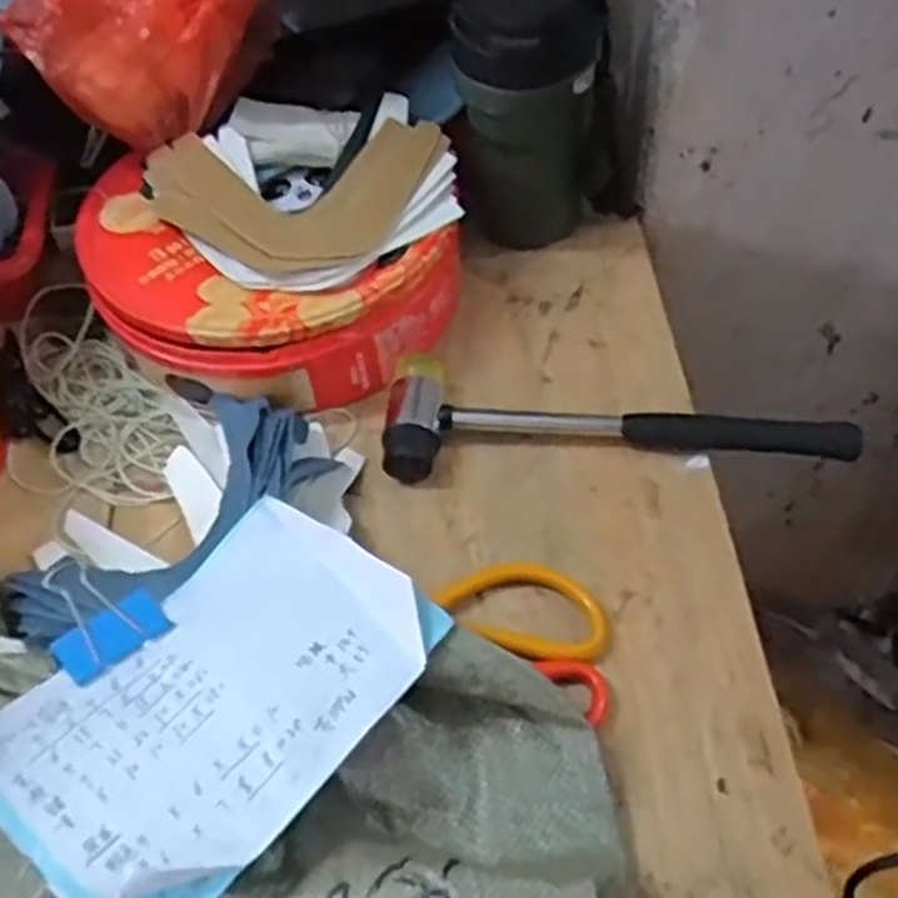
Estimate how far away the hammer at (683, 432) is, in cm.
56.4
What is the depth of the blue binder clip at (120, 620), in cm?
45.6
